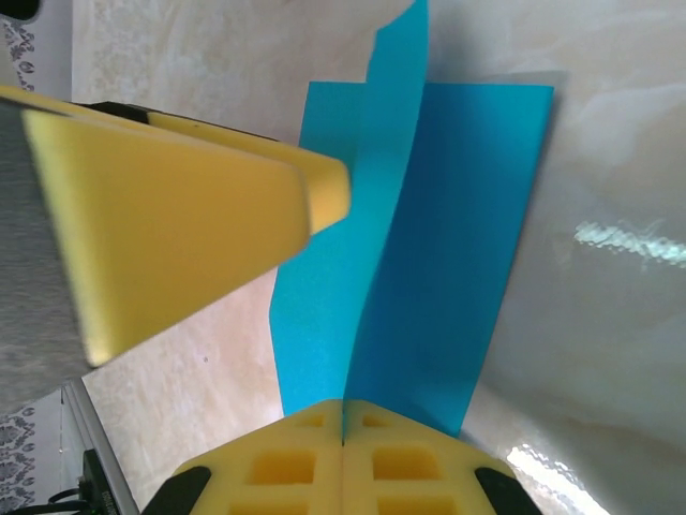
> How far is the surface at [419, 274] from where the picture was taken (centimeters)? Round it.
Roughly 12 cm
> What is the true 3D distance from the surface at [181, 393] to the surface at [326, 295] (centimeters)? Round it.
Roughly 16 cm
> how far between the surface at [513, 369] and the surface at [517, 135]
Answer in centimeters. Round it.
Roughly 5 cm
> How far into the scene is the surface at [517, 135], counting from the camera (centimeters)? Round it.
Roughly 9 cm
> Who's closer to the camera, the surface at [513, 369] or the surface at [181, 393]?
The surface at [513, 369]
